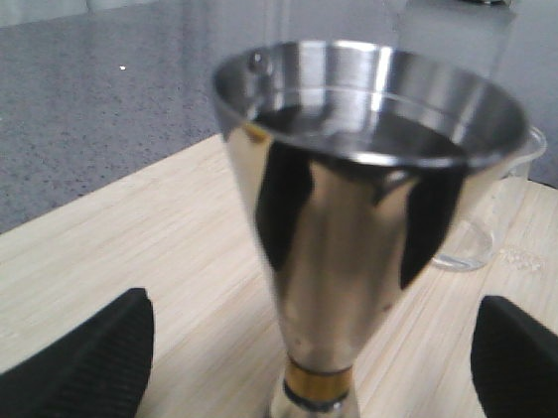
How far away is the jigger at pixel (x=360, y=142) from the hand's fingertips?
Answer:
approx. 4.5 centimeters
